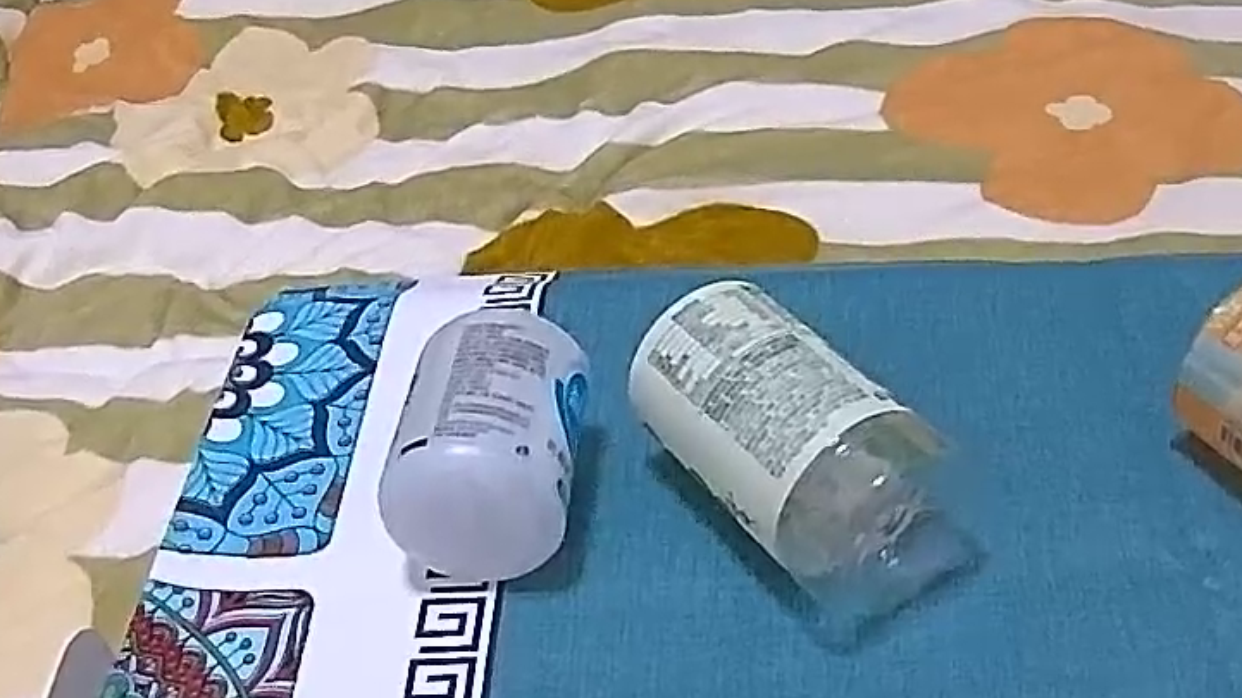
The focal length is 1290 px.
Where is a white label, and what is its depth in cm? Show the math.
Location: (738, 386)
Edge pixels: (688, 467), (812, 331)
Span in pixels = √((812 - 688)² + (467 - 331)²) = 184 px
Physical span ≈ 5.9 cm
Distance from the camera = focal length · physical span / span in pixels = 1290 · 5.9 / 184 = 41.4 cm
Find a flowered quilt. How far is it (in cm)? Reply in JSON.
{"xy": [68, 145], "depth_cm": 106.1}
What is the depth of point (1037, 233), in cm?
84.1
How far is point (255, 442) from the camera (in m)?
0.49
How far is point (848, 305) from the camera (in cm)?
51.7
